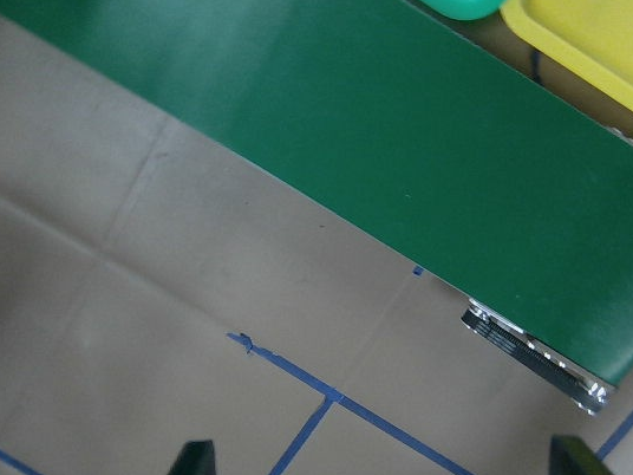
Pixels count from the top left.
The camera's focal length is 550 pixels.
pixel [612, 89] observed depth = 0.40 meters
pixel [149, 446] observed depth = 0.54 meters
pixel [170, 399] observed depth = 0.53 meters
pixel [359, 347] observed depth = 0.50 meters
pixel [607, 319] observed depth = 0.39 meters
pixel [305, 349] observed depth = 0.50 meters
